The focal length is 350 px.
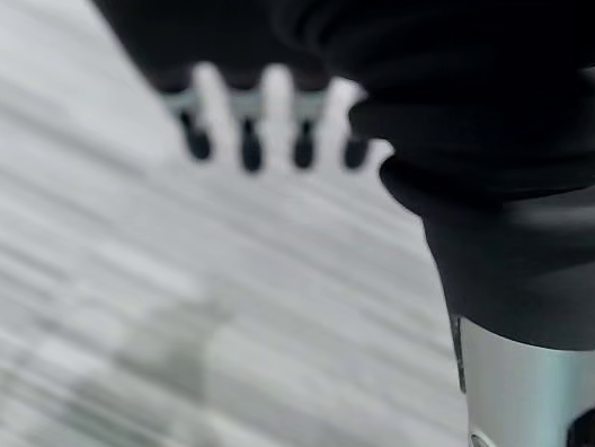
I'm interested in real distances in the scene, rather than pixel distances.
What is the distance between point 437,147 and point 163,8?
6.7 centimetres

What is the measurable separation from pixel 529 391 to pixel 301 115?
0.171m

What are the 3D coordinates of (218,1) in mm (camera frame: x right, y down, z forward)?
(-17, -49, 78)

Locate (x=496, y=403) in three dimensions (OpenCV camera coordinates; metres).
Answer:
(0.052, 0.047, 0.092)

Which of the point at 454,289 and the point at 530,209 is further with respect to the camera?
the point at 454,289

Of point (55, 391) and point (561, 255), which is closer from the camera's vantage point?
point (561, 255)

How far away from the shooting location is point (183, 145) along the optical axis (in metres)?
0.329

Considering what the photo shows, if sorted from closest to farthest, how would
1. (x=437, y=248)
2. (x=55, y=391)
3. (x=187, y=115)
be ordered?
(x=437, y=248), (x=187, y=115), (x=55, y=391)

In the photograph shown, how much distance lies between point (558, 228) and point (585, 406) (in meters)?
0.051

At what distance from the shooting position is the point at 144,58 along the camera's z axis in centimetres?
9.6

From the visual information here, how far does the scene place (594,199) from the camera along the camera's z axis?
0.201ft

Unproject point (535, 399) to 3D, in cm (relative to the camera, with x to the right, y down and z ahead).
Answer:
(5.6, 4.2, 8.4)

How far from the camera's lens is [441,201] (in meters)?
0.071

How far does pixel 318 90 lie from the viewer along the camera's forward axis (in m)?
0.154

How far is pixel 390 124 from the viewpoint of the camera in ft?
0.231

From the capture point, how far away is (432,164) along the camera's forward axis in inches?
2.80

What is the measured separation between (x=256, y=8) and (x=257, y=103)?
6.8cm

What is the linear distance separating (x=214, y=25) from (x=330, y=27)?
0.119 ft

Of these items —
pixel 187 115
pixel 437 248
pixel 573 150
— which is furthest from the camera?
pixel 187 115

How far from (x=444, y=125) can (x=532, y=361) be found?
0.191 feet

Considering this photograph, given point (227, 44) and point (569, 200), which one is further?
point (227, 44)

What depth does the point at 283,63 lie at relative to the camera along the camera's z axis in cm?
10.8

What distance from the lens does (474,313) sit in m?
0.085
